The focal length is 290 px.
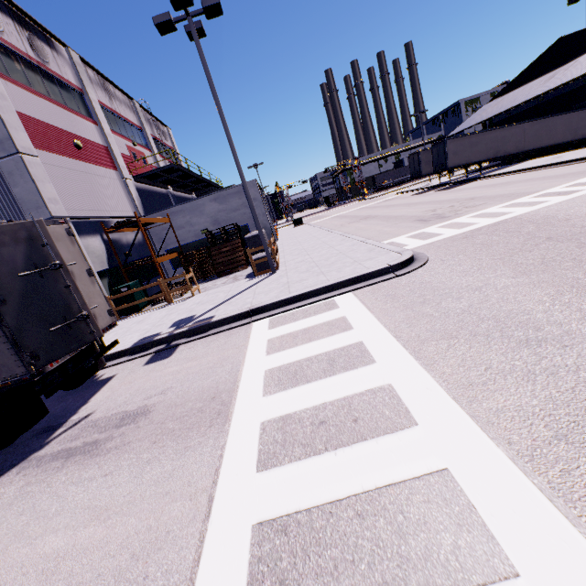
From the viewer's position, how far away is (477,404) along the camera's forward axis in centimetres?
324

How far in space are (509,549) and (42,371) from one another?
700 cm

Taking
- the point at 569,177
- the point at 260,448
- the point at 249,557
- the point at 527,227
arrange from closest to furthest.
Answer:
the point at 249,557 → the point at 260,448 → the point at 527,227 → the point at 569,177

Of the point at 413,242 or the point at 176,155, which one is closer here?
the point at 413,242

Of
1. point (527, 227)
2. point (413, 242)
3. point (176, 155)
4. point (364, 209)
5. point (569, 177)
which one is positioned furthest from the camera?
point (364, 209)

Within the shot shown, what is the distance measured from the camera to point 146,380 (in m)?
6.68

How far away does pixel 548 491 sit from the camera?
2.26m

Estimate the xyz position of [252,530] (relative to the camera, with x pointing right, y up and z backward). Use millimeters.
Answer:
(-372, -2170, -2676)

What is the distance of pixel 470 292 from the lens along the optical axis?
5895 mm

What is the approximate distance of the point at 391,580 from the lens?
204cm

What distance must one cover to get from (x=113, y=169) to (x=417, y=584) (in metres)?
22.4

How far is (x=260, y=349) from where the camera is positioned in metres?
6.39

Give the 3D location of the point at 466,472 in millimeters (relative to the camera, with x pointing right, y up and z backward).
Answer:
(1528, -1584, -2580)

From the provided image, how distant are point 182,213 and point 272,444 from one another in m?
19.2

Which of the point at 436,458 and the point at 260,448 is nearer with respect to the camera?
the point at 436,458

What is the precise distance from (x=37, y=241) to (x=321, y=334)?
5769 mm

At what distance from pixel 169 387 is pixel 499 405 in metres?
5.55

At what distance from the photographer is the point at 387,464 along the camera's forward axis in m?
2.88

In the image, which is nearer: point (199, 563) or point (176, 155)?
point (199, 563)

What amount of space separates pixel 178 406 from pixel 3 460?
3333mm

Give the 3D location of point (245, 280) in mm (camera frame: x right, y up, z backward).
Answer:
(-2149, 563, -13352)

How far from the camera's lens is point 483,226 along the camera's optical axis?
415 inches

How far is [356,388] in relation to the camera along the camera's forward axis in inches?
163
